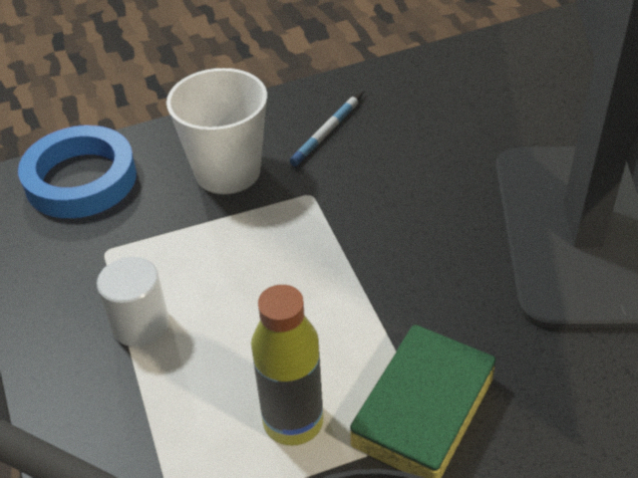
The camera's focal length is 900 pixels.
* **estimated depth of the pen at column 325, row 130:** 90.7cm
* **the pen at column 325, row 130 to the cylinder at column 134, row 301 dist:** 30.4cm
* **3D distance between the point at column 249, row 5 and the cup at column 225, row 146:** 186.7cm
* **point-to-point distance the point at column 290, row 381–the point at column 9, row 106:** 189.6cm
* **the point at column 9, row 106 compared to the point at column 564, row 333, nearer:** the point at column 564, row 333
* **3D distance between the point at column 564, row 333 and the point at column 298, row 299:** 26.1cm
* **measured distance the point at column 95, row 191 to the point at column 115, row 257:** 7.1cm
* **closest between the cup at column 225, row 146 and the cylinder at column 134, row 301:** the cylinder
